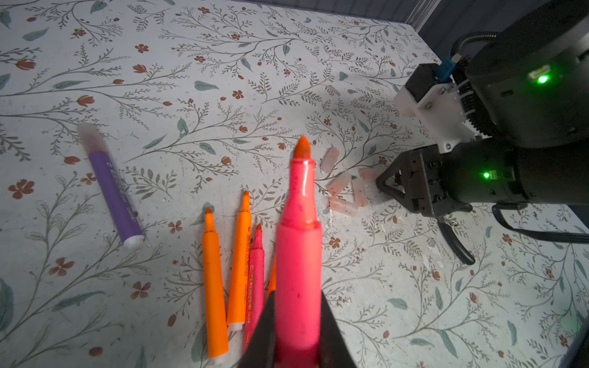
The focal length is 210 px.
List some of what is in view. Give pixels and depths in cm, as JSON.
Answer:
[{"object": "loose pens", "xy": [215, 287], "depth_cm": 17.6}, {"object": "purple pen", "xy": [113, 191], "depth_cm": 18.7}, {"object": "pen caps", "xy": [339, 183], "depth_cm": 27.3}, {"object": "pliers", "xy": [455, 242], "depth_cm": 28.4}]

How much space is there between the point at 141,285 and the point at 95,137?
144mm

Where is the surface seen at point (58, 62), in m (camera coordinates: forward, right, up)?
(0.239, -0.274, 0.131)

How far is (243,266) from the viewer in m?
0.190

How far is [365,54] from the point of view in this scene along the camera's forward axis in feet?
1.519

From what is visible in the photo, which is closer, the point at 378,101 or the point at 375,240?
the point at 375,240

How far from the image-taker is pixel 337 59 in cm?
41.8

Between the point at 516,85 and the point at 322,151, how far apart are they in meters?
0.204

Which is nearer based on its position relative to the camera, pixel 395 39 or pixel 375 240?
pixel 375 240

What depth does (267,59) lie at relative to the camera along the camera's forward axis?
0.354 m

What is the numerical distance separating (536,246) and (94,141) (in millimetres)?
631

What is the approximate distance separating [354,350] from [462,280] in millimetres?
180

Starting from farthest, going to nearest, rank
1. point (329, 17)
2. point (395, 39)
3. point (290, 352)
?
point (395, 39) → point (329, 17) → point (290, 352)

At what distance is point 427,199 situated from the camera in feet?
0.669

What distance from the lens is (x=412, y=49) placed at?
1.803 ft

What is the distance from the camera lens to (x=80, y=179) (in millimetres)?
194

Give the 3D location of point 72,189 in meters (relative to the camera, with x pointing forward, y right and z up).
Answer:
(0.189, -0.204, -0.005)

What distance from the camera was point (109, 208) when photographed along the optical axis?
0.626ft
